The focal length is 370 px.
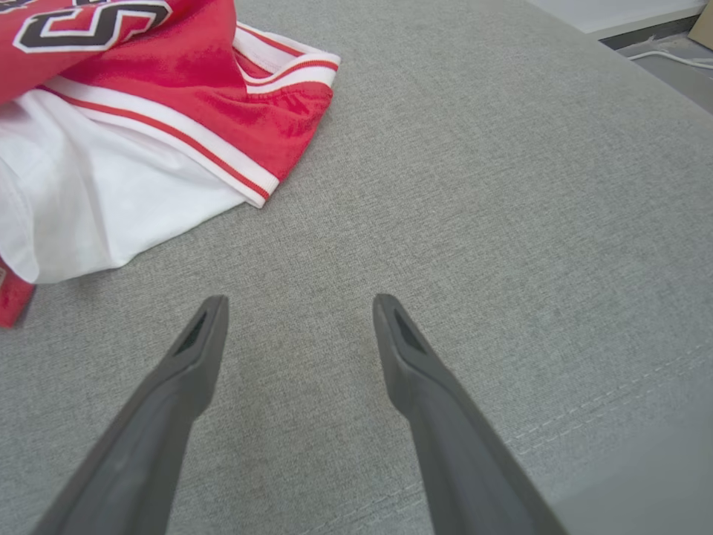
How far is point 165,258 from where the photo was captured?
161 millimetres

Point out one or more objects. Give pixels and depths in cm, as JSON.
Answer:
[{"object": "red-striped hem", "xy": [172, 137], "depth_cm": 15.5}]

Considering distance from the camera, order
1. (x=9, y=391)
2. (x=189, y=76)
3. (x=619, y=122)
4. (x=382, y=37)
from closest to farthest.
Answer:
(x=9, y=391) < (x=189, y=76) < (x=619, y=122) < (x=382, y=37)

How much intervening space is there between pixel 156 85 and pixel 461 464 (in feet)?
0.621

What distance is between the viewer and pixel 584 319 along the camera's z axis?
0.549 feet

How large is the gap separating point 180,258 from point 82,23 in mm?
115

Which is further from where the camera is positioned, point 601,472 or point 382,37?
point 382,37

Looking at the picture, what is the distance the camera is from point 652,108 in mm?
230

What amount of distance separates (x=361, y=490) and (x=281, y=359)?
0.056 meters

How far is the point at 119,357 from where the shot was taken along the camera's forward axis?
0.466 feet

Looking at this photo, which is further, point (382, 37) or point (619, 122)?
point (382, 37)

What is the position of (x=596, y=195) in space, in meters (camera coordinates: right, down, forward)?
(0.118, -0.036, 0.194)

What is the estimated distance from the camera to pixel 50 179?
131 millimetres

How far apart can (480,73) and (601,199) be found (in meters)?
0.105

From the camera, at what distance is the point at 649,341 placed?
166 millimetres

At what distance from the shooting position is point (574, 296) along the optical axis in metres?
0.171

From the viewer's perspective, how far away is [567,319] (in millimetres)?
166

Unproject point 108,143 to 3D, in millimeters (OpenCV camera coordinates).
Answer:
(-114, -57, 153)
